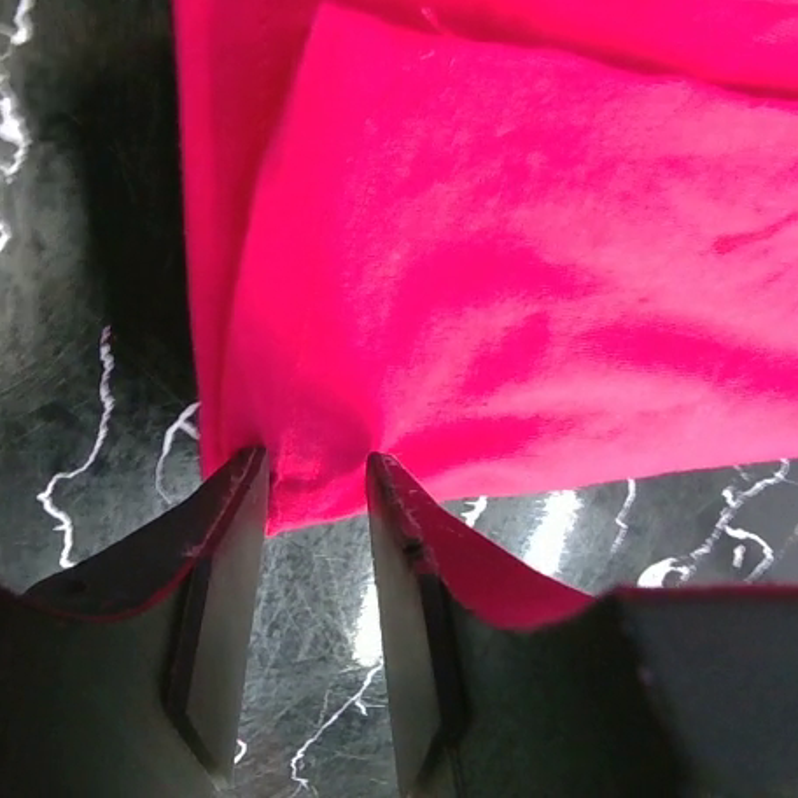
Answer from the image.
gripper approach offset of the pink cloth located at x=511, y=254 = 3.6 centimetres.
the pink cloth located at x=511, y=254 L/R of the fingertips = Right.
